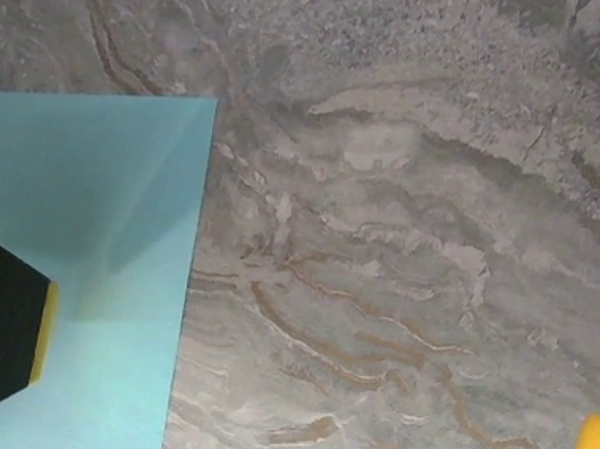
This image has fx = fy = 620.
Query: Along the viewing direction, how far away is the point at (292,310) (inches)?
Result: Approx. 7.9 inches.
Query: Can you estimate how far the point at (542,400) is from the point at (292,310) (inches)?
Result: Approx. 3.0 inches.
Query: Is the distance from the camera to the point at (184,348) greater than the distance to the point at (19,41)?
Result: No.
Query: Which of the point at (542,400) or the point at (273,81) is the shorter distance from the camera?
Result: The point at (542,400).
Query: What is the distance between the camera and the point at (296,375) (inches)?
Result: Approx. 7.8 inches.
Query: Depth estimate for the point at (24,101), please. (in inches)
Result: Approx. 10.6 inches.
